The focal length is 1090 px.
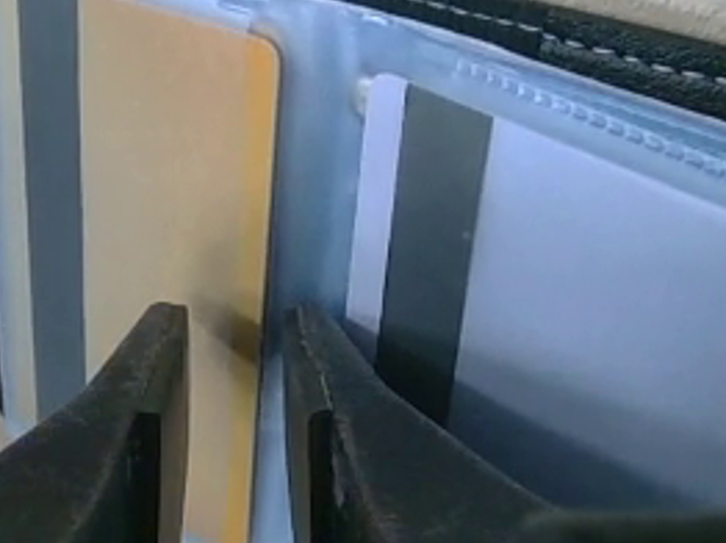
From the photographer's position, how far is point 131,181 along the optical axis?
0.507 ft

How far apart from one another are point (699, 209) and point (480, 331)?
3.0 cm

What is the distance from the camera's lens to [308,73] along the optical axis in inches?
5.16

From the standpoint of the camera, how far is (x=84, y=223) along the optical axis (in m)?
0.165

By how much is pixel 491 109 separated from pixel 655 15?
19 millimetres

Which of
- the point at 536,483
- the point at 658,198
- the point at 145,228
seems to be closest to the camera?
the point at 658,198

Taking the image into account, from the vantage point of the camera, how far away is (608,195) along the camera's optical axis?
4.31 inches

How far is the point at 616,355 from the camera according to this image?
0.115m

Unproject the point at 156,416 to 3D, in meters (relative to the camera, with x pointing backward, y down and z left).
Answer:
(-0.102, 0.014, 0.020)

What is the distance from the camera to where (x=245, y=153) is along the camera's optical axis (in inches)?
5.48

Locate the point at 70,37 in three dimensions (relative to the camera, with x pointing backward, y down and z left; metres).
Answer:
(-0.151, -0.034, 0.042)

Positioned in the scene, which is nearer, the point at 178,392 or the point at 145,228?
the point at 178,392

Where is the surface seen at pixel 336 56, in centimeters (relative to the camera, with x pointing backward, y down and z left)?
(-12.9, -2.6, 0.3)

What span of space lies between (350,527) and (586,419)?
1.96 inches

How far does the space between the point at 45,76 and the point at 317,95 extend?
0.050 meters

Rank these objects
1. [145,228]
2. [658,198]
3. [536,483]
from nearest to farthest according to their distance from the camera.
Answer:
[658,198] < [536,483] < [145,228]

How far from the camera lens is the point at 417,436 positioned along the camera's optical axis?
98 millimetres

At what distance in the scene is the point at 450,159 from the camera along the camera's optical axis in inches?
4.74

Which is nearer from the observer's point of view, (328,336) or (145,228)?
(328,336)

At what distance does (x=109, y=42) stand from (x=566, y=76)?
0.067 meters

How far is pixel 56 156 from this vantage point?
0.163m
